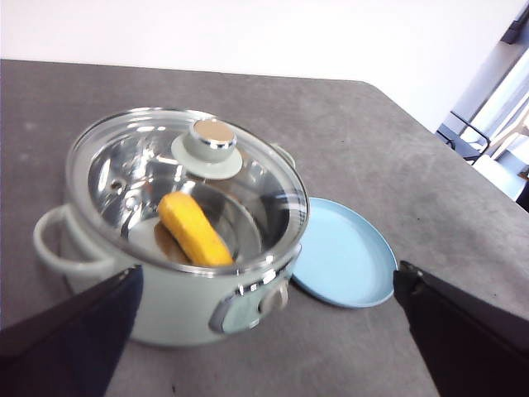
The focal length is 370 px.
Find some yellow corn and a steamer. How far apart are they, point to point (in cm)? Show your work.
Yellow corn: pixel (194, 230), depth ≈ 39.6 cm
Steamer: pixel (183, 247), depth ≈ 40.3 cm
Gap in the image plane ≈ 2.4 cm
Depth gap = 40.3 − 39.6 = 0.7 cm
Straight-line distance = √(gap in the image plane² + depth gap²) = √(2.4² + 0.7²) = 2.5 cm
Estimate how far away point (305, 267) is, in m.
0.521
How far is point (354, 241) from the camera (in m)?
0.595
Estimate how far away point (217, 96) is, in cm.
81.0
